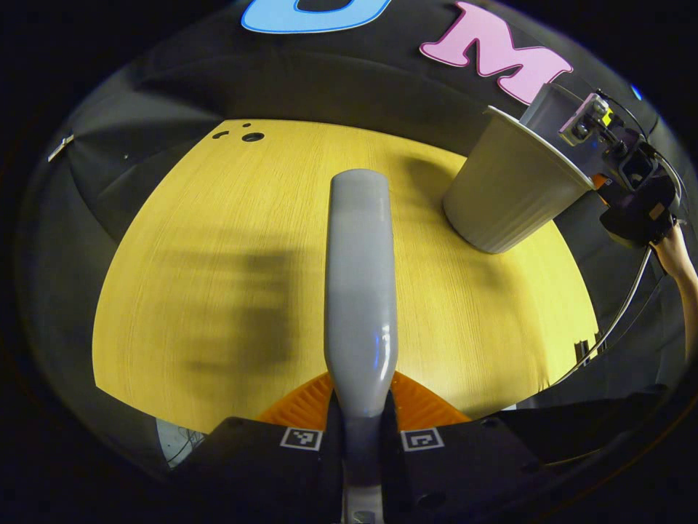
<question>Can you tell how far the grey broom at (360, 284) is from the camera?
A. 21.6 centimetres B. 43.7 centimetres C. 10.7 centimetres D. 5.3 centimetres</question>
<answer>C.</answer>
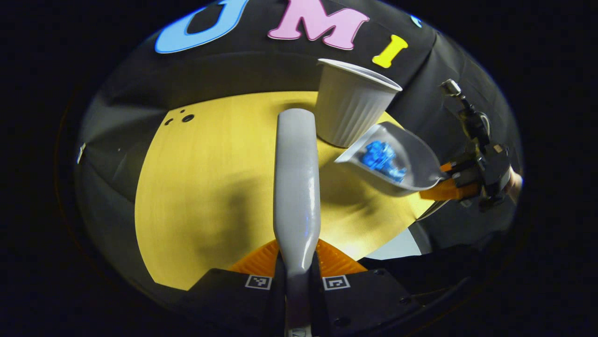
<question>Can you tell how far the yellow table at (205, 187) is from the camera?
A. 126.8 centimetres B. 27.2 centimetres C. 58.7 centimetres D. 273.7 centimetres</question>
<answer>B.</answer>
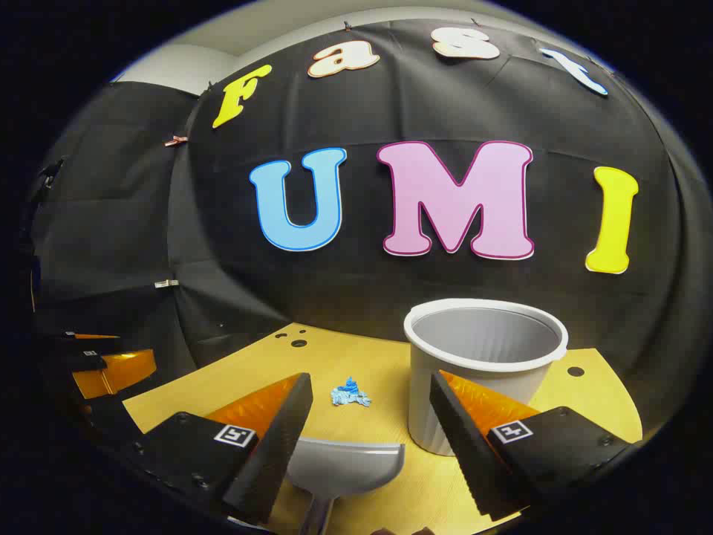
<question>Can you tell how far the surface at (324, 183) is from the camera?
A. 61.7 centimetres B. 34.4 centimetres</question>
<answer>A.</answer>
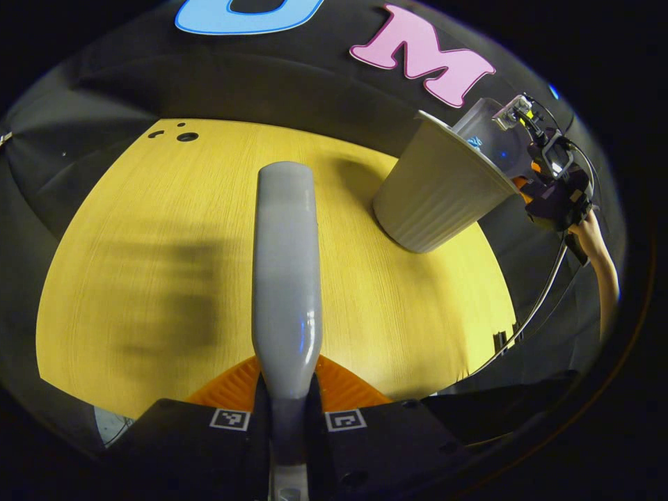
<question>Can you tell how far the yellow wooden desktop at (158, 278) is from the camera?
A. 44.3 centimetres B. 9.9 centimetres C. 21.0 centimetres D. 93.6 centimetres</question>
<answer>C.</answer>
